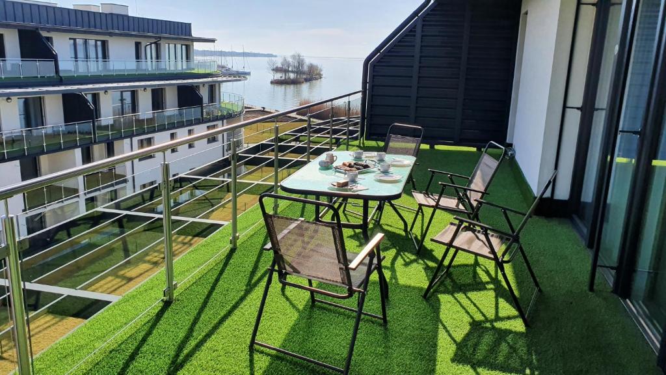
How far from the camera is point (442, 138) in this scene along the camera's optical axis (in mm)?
8984

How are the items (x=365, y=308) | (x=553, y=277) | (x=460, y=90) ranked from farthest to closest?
(x=460, y=90)
(x=553, y=277)
(x=365, y=308)

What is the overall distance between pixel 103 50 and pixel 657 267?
82.7 ft

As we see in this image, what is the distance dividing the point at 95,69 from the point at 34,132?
5288 mm

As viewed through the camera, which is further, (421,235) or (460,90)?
(460,90)

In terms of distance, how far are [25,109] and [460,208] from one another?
67.0 feet

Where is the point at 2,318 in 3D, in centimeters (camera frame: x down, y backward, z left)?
(89, -342, 224)

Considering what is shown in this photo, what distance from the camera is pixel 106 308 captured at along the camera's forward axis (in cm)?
308

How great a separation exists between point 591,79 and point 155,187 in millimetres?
4010

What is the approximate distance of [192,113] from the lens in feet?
85.4

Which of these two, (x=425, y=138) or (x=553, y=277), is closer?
(x=553, y=277)

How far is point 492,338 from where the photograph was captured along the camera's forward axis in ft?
9.37

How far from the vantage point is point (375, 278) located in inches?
140

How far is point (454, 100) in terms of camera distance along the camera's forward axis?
347 inches

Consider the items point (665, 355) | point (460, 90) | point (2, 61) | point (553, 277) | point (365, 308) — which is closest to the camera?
point (665, 355)

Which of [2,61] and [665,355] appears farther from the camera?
[2,61]

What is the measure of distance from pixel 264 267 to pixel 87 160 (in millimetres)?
20893

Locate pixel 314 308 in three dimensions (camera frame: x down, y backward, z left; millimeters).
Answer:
(756, -3141, 115)

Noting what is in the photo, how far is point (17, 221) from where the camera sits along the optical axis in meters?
1.93

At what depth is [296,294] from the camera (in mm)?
3309

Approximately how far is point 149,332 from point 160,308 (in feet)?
0.91

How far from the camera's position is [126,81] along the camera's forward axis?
23266 mm

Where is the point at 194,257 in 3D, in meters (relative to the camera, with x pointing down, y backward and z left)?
(0.55, -3.96, 1.09)
